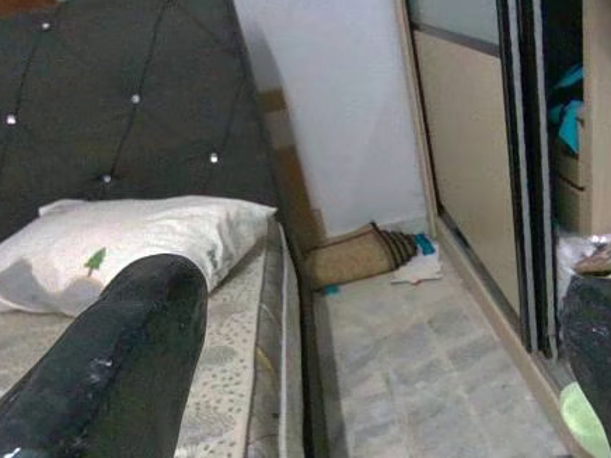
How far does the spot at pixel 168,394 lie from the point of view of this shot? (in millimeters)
86
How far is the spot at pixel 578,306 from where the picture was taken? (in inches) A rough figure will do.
4
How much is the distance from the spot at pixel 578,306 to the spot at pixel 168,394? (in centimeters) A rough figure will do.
7
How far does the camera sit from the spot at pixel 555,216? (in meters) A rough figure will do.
1.00
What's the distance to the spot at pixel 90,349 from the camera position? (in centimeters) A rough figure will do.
7
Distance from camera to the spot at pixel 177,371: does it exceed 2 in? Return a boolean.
True
